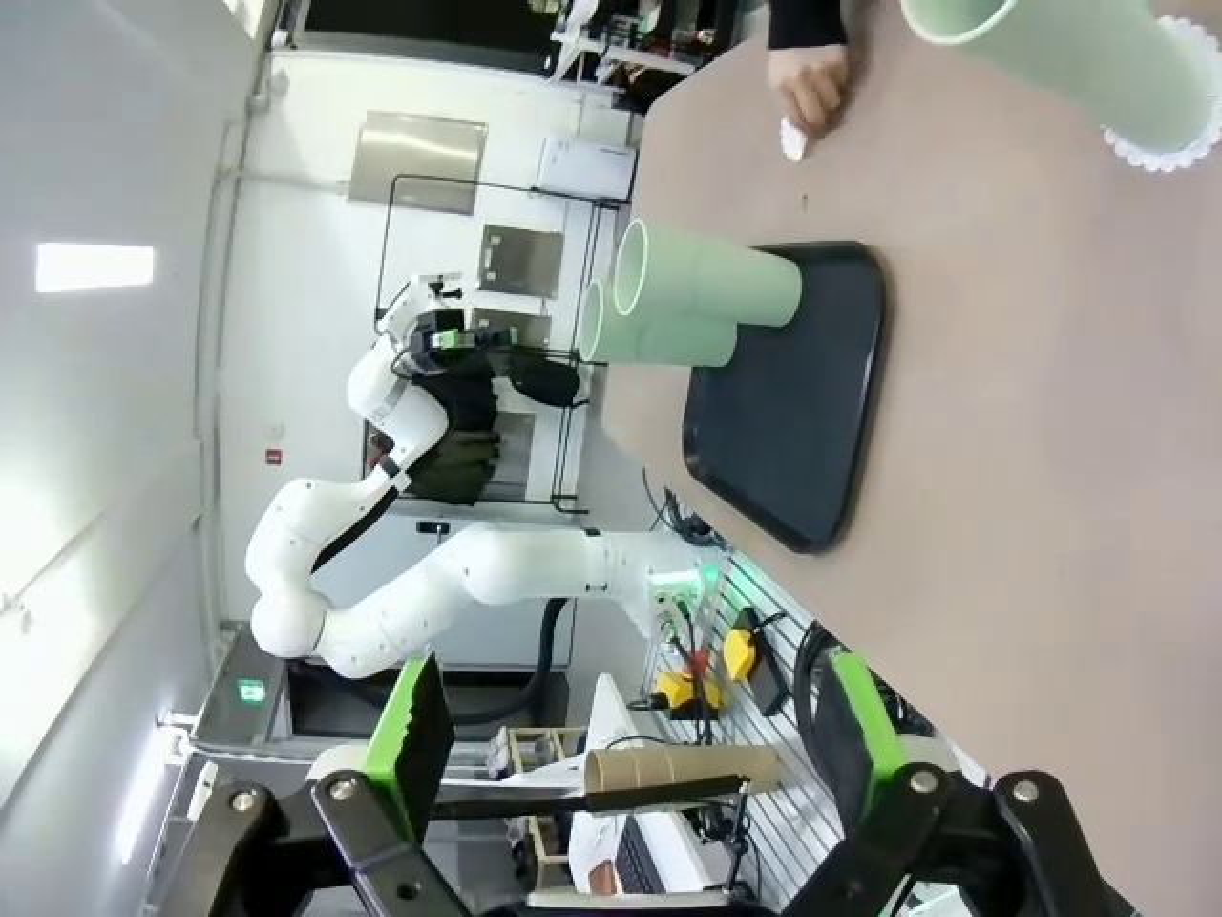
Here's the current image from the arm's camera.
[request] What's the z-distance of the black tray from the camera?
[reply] about 648 mm
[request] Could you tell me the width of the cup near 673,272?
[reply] about 68 mm
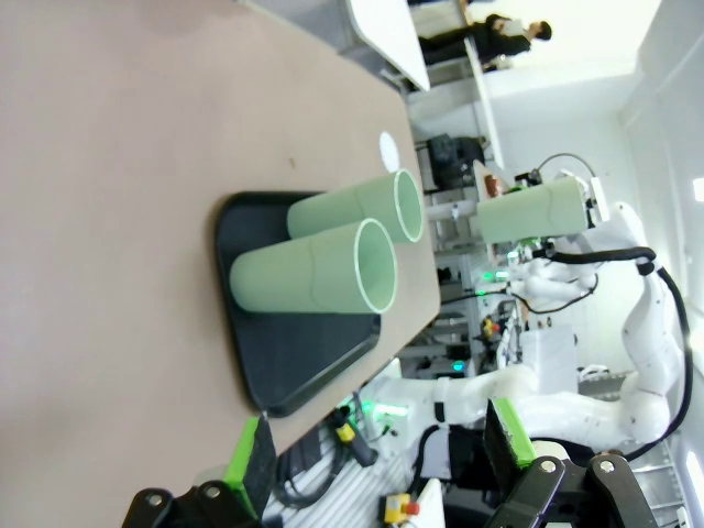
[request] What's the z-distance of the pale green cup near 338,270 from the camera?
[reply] about 333 mm
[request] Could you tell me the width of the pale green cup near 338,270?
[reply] about 71 mm
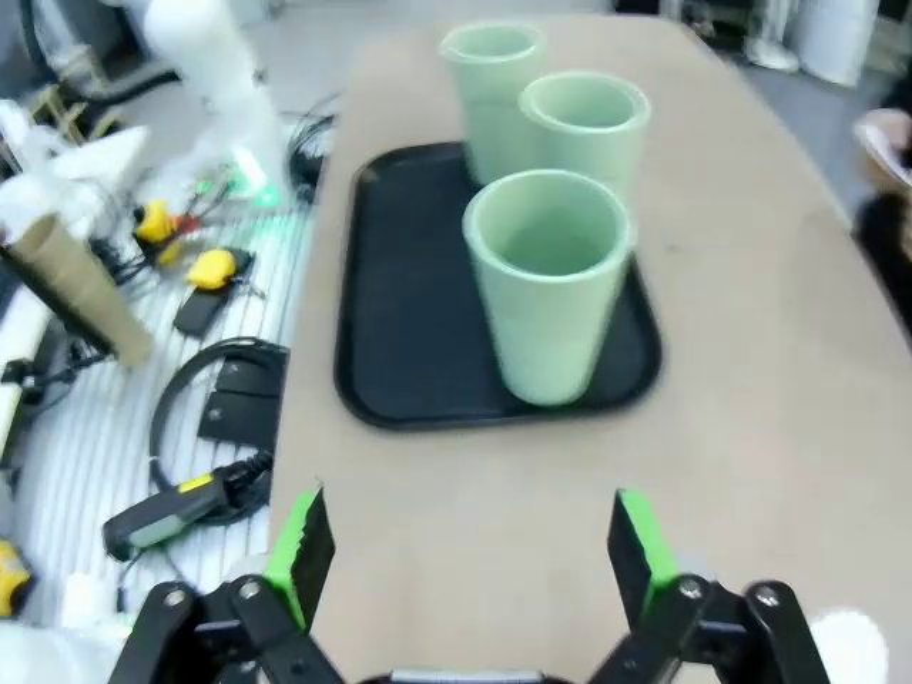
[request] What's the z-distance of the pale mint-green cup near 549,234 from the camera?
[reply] about 324 mm
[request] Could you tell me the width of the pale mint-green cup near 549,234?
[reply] about 85 mm
